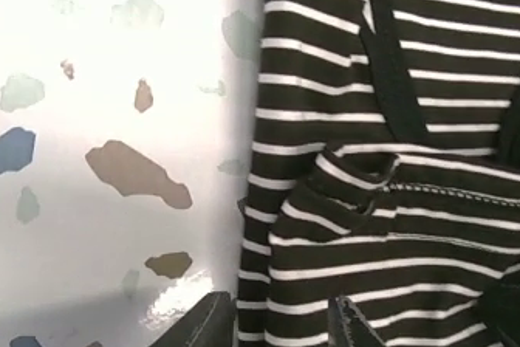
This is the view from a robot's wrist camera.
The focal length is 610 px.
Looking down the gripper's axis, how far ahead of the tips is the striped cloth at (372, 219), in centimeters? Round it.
Roughly 4cm ahead of the tips.
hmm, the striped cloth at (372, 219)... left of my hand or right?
I'd say right.
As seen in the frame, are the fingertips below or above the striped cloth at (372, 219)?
In the frame, the fingertips are below the striped cloth at (372, 219).
